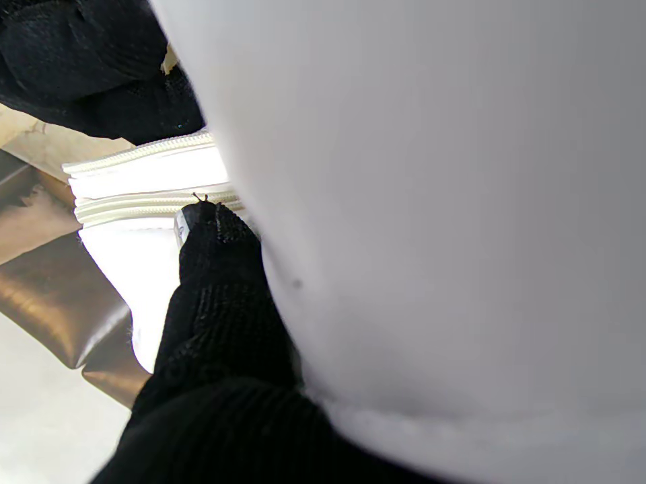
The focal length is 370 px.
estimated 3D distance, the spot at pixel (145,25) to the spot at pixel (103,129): 56 millimeters.
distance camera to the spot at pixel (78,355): 489 millimeters.
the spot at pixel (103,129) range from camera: 149 millimeters.
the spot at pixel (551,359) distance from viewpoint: 70 millimeters.
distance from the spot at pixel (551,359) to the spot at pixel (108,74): 137 millimeters.
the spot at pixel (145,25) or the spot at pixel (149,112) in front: The spot at pixel (145,25).
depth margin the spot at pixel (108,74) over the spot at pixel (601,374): 45 millimeters.
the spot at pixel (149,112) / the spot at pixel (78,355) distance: 467 millimeters.
